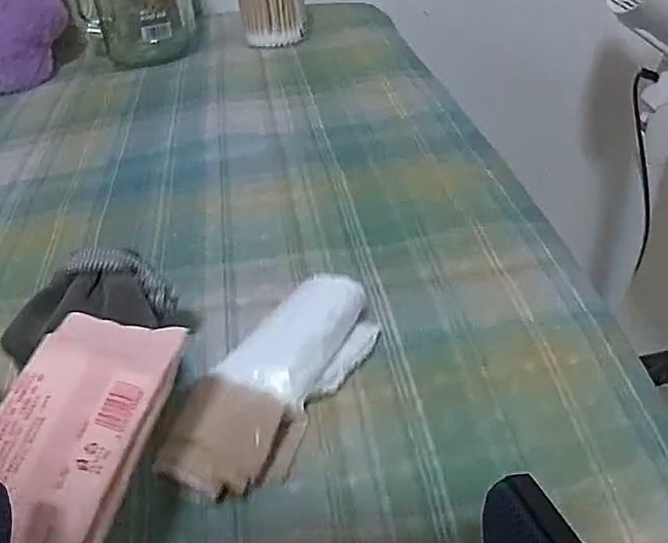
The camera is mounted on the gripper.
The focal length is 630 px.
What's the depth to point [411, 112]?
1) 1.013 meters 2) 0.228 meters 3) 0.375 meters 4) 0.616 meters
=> 3)
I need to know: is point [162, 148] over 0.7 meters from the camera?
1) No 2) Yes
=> 1)
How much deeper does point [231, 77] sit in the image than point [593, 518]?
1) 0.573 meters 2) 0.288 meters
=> 2)
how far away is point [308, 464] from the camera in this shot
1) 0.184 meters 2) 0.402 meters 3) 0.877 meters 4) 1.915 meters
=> 1)
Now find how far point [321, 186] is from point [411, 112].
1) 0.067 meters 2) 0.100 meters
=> 2)
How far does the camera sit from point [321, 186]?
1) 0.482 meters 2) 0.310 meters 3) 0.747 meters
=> 2)
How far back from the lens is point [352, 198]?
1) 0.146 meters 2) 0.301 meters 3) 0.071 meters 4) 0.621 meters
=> 2)
